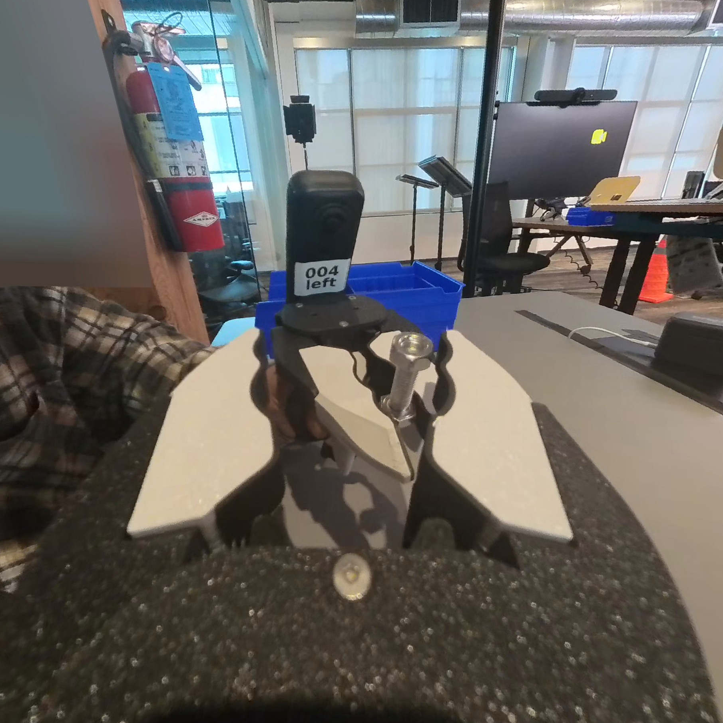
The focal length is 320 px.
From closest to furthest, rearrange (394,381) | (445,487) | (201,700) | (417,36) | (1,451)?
(201,700) → (445,487) → (394,381) → (1,451) → (417,36)

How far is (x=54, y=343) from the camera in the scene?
0.285 m

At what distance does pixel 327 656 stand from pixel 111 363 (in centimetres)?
38.1

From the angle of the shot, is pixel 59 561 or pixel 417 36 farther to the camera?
pixel 417 36

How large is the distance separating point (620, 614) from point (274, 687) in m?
0.051

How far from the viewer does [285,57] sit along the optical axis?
3.827 meters

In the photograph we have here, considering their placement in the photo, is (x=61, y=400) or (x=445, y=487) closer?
(x=445, y=487)

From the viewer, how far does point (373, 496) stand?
259mm

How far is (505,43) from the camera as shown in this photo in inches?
163.24

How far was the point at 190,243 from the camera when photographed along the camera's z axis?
64.7cm

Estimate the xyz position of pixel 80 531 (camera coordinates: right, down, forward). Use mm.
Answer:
(-51, 31, 57)

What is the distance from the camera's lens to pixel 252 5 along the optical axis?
2.645 m

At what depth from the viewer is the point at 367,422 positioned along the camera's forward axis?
14.1 cm

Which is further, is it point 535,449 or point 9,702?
point 535,449

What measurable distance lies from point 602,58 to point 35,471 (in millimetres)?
6693

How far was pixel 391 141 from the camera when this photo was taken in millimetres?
4446

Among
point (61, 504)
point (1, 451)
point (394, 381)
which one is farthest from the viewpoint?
point (61, 504)

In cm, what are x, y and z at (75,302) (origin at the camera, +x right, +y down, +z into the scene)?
(-28.8, -5.9, 31.7)

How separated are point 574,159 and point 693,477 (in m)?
4.848

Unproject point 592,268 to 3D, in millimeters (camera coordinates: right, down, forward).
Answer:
(3035, -1223, 4284)

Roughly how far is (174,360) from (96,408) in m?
0.094

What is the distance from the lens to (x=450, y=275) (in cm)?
431.0

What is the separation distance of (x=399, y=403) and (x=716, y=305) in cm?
411.7
